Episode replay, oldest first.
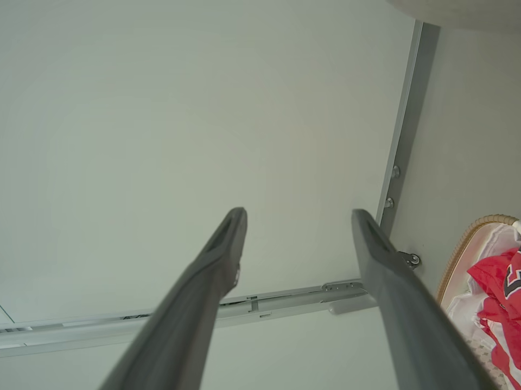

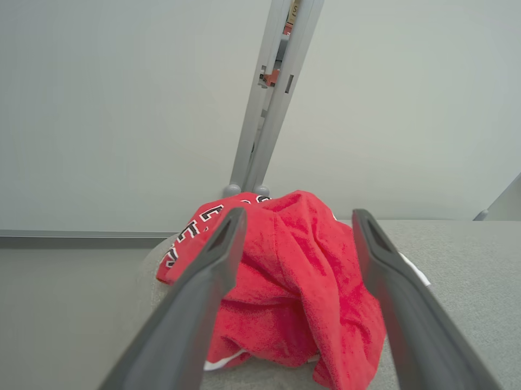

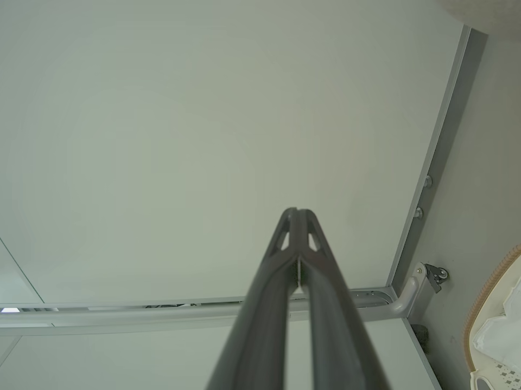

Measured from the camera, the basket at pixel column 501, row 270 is 13.9 in away.
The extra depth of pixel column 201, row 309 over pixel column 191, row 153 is 7.7 in.
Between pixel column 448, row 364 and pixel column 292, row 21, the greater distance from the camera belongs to pixel column 448, row 364.
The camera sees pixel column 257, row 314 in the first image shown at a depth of 32.0 in.
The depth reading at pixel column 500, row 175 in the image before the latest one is 33.2 in.
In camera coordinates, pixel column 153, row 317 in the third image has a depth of 32.3 in.
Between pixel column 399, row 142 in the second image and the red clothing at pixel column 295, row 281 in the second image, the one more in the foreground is the red clothing at pixel column 295, row 281 in the second image.
